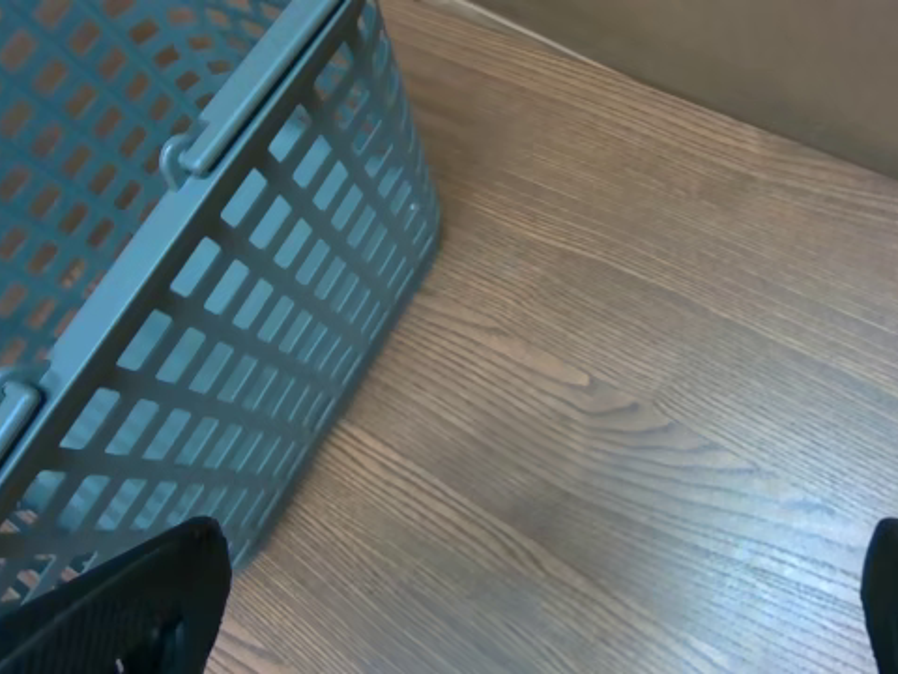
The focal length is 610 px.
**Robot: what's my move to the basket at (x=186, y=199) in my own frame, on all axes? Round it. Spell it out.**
left: thirteen centimetres / up: two centimetres / forward: fifteen centimetres

